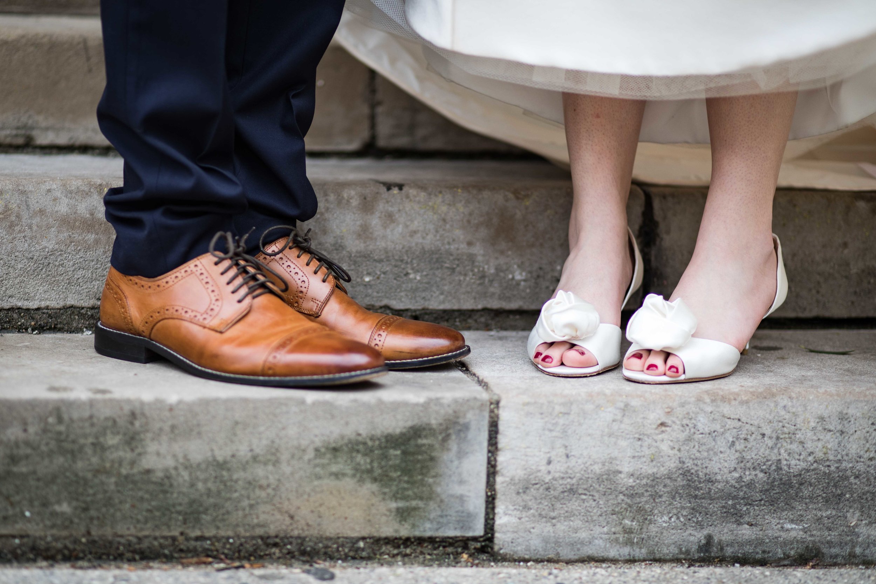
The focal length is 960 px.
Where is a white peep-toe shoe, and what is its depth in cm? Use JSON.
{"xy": [680, 339], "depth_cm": 90.5}
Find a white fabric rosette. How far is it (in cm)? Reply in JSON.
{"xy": [661, 324], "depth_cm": 91.0}
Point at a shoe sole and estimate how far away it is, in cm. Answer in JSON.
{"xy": [160, 351], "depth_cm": 89.1}
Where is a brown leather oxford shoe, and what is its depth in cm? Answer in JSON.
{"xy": [226, 325], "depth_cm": 85.7}
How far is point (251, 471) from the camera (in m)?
0.83
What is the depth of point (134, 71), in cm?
82.7
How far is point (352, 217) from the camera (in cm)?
111.2
